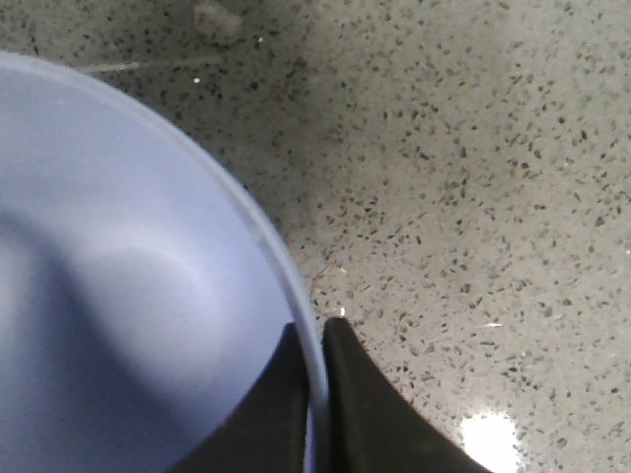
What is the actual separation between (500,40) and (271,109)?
0.080 meters

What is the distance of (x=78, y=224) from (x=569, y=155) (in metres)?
0.156

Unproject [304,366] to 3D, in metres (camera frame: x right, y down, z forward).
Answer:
(-0.003, 0.026, 0.091)

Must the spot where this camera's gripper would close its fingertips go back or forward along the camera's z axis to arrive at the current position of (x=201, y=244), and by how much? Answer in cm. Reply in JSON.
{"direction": "forward", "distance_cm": 2.1}

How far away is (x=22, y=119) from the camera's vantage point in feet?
0.380

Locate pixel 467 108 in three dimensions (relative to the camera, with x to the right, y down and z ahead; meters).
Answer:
(0.050, -0.040, 0.163)

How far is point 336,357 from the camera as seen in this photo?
0.308 feet

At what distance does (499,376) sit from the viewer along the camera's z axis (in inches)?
6.55

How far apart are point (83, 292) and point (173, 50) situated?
0.087 metres

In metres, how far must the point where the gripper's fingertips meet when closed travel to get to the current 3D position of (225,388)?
0.042

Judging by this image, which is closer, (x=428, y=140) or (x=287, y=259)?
(x=287, y=259)

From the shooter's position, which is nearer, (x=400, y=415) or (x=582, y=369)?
(x=400, y=415)

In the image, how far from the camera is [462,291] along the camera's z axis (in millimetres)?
166

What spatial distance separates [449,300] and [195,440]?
3.65 inches

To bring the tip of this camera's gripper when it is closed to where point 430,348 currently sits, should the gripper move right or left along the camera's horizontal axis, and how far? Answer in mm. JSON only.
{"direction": "right", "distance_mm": 38}

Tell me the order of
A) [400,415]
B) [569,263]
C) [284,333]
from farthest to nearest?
[569,263] > [284,333] > [400,415]

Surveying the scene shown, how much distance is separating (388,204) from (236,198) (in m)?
0.066

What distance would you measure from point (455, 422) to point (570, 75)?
0.123 m

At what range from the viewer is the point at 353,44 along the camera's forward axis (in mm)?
165

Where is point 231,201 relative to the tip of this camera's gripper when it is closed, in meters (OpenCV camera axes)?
(-0.022, -0.038, 0.001)

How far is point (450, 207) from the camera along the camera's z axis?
0.165 meters

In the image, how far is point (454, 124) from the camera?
164mm

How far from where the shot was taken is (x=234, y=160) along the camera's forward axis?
16.9 cm

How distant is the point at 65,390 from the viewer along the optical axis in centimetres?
14.8

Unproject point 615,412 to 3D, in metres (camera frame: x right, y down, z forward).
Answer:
(0.100, 0.063, 0.164)

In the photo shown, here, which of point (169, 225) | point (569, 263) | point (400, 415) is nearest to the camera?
point (400, 415)

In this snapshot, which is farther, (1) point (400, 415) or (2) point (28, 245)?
(2) point (28, 245)
